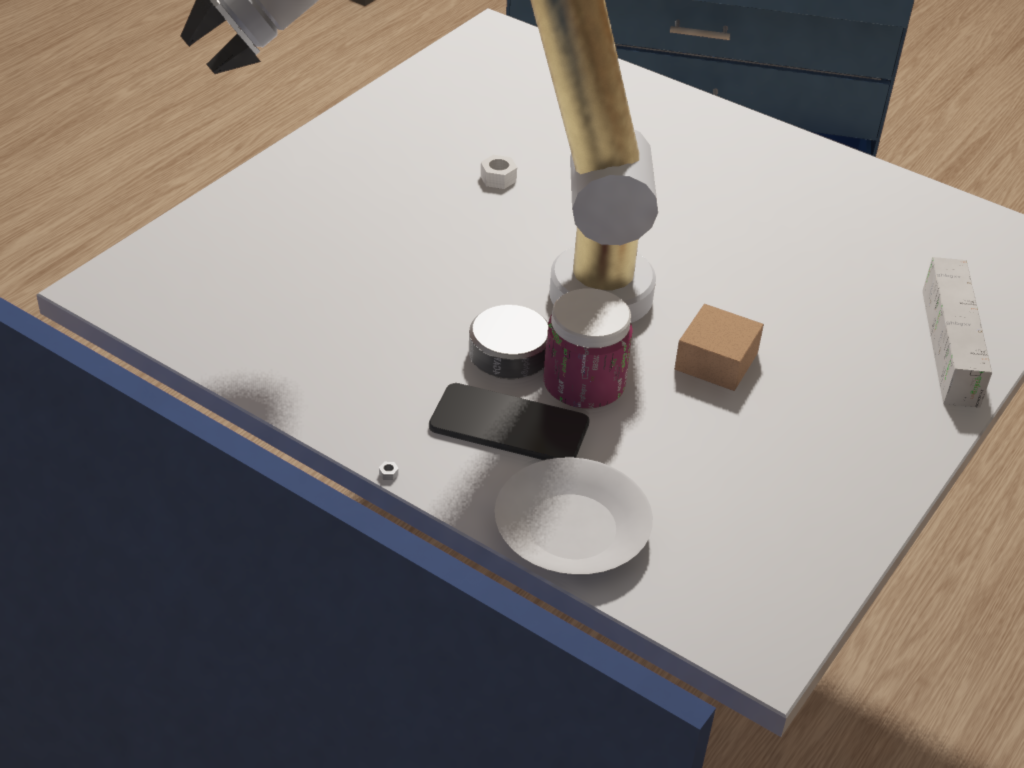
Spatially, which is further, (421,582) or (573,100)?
(573,100)

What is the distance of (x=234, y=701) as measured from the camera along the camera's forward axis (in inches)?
50.98

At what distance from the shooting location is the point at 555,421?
1464 mm

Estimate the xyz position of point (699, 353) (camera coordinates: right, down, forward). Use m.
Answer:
(0.190, -0.031, 1.512)

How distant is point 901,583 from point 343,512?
4.607 ft

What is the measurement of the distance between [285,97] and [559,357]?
188.3 centimetres

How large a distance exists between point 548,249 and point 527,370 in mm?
224

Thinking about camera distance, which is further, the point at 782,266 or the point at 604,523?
the point at 782,266

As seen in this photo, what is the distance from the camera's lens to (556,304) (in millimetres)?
1461

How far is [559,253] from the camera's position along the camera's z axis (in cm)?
168.1

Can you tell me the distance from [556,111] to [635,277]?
393 millimetres

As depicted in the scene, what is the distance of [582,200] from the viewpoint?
1.485 metres

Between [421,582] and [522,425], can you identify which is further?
[522,425]

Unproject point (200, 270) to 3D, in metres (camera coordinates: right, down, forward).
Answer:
(-0.340, -0.124, 1.629)

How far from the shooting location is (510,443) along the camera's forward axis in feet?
4.719

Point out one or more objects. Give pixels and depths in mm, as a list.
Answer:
- can (508,342): 1509 mm
- box (718,346): 1510 mm

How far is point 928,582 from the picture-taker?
7.335 feet

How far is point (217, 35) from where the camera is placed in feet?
10.984
